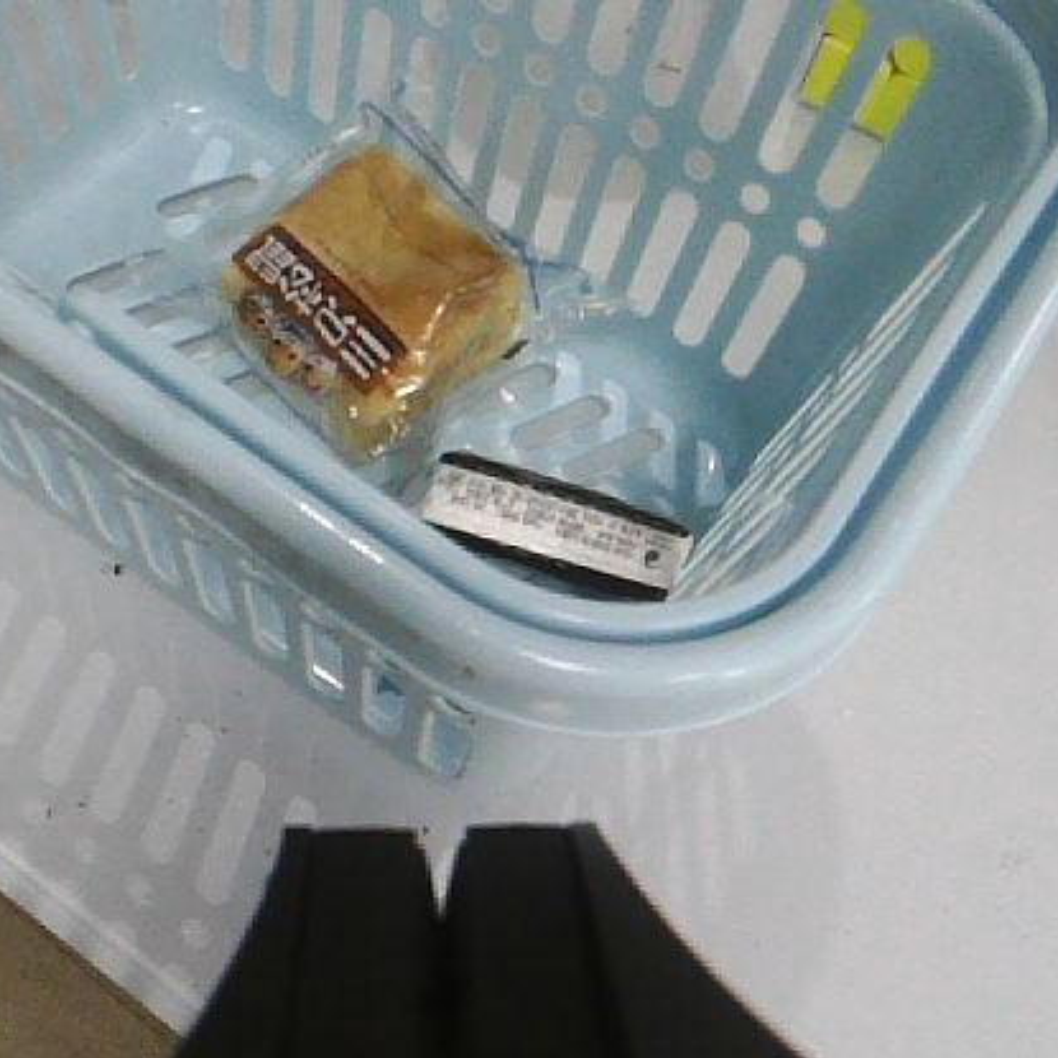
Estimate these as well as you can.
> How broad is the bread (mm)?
77
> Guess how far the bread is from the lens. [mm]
372
